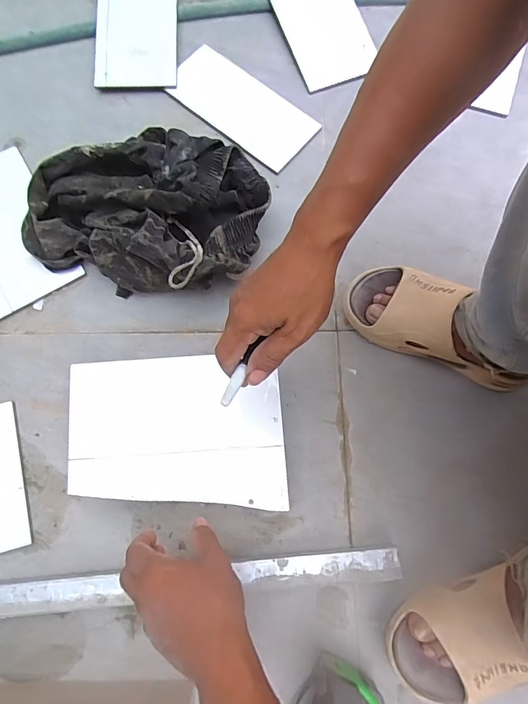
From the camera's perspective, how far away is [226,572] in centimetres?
31.7

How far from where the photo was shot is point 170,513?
49.4 centimetres

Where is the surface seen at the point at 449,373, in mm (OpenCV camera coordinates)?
(246, 28, 535)

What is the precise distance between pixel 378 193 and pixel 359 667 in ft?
1.665

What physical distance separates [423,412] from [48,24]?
2.836 feet

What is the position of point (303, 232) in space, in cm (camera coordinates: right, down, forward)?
(2.9, -9.0, 29.6)

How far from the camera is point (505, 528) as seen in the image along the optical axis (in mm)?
492

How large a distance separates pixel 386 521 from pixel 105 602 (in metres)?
0.347

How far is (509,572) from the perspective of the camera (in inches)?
17.24

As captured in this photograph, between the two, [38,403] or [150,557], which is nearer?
[150,557]

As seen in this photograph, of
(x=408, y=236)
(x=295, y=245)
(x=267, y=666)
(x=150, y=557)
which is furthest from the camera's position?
(x=408, y=236)

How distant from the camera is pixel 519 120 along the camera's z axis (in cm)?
64.2

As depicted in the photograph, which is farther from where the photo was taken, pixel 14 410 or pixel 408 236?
pixel 408 236

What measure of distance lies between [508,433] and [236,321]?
1.372 feet

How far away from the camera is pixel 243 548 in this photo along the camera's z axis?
18.96 inches

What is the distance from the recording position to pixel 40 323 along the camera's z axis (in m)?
0.534

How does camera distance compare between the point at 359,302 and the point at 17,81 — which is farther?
the point at 17,81

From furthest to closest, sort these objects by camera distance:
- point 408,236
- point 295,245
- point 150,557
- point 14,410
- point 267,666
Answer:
point 408,236, point 14,410, point 267,666, point 150,557, point 295,245

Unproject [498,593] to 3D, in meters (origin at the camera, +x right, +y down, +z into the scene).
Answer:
(0.245, 0.253, 0.424)

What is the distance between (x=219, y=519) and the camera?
0.491m

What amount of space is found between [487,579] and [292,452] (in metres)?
0.248

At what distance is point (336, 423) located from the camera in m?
0.523

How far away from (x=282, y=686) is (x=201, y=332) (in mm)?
430
